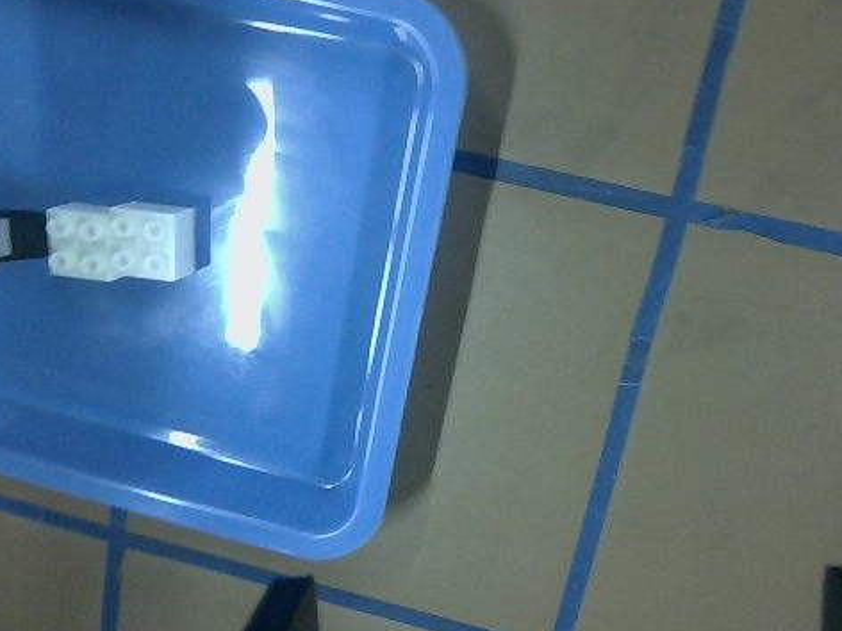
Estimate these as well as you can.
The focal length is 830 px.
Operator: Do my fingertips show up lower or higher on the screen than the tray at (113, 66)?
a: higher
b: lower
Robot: b
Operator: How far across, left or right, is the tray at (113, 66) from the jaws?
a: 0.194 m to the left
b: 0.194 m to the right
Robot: a
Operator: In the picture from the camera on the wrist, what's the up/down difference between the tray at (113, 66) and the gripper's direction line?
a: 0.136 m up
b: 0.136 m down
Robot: a
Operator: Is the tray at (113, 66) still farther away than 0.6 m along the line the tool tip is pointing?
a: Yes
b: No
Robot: b
